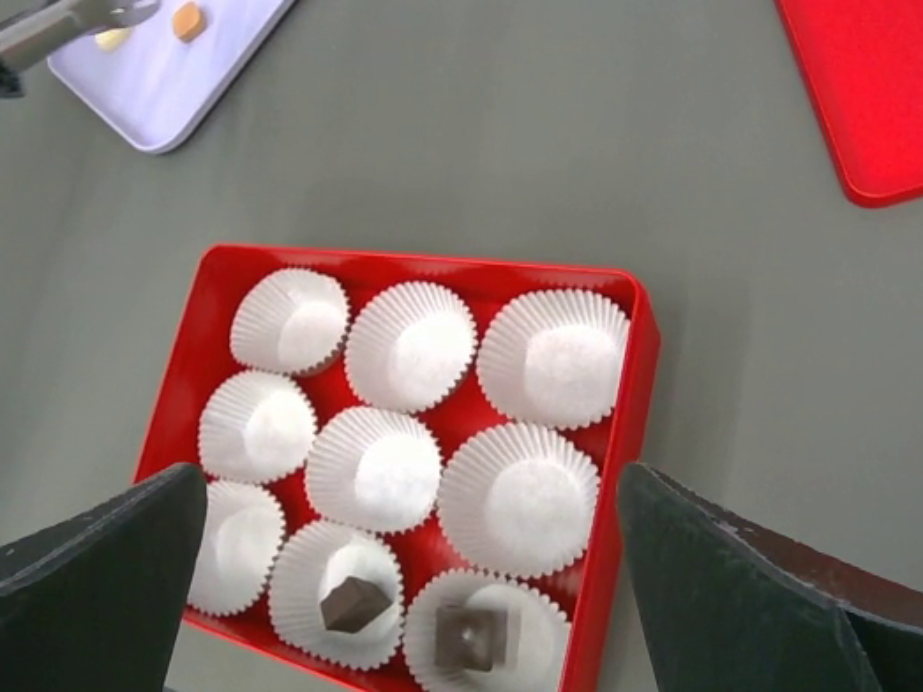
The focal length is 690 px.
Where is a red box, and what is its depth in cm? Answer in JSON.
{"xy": [641, 369], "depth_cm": 31.0}
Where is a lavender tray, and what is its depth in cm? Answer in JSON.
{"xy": [198, 87], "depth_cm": 52.4}
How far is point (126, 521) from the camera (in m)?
0.108
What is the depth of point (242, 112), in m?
0.500
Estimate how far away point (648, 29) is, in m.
0.385
